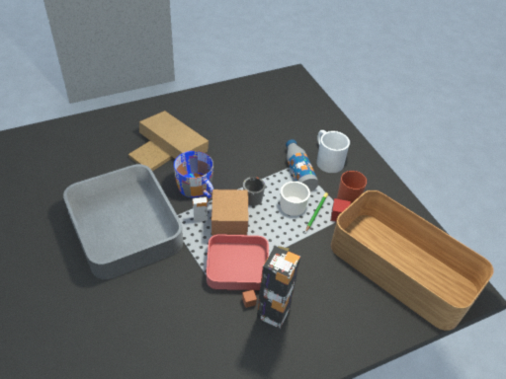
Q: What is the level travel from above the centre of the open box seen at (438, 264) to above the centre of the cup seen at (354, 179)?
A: Roughly 23 cm
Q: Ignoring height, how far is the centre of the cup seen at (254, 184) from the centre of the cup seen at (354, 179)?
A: Roughly 25 cm
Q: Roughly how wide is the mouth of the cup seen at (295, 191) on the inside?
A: Roughly 7 cm
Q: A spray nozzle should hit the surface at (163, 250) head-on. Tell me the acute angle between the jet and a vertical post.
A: Roughly 90°
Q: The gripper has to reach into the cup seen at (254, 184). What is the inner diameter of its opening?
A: Roughly 5 cm
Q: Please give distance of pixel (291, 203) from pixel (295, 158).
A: Roughly 16 cm
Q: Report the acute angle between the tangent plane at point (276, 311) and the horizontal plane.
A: Roughly 90°
